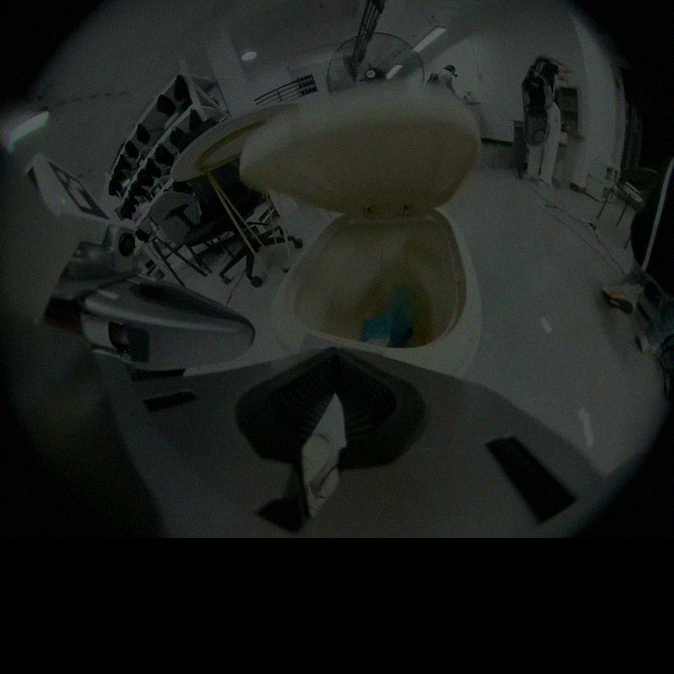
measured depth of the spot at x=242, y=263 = 120.4cm
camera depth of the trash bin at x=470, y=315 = 10.6cm
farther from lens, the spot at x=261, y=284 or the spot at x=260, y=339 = The spot at x=261, y=284
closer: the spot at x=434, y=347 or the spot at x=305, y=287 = The spot at x=434, y=347
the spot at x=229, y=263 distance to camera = 102.4cm
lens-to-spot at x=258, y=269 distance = 104.4cm
